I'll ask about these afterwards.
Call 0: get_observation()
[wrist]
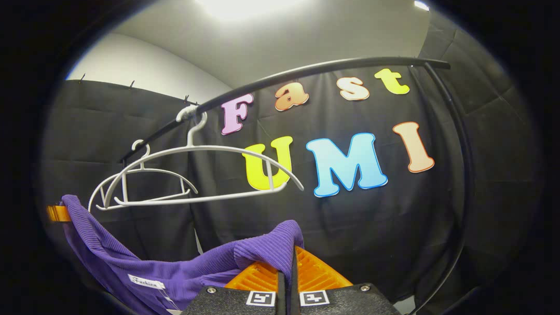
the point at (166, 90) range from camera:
1.420 meters.
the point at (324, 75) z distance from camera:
0.937 meters.
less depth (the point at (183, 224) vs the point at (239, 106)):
The point at (183, 224).
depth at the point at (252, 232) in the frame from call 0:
0.729 meters.
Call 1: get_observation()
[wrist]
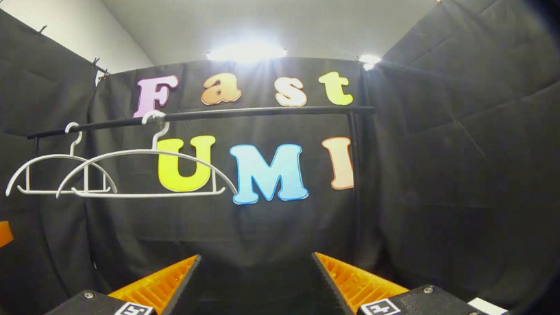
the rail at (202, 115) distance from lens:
0.404 meters.
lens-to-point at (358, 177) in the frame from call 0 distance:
0.658 meters.
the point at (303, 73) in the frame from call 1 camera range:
1.229 meters.
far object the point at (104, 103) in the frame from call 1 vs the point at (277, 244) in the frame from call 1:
The point at (104, 103) in the frame from call 1.
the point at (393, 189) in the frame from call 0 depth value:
0.574 meters.
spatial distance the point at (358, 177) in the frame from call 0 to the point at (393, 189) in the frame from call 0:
0.172 meters.
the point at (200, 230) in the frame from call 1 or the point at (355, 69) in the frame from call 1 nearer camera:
The point at (200, 230) in the frame from call 1.
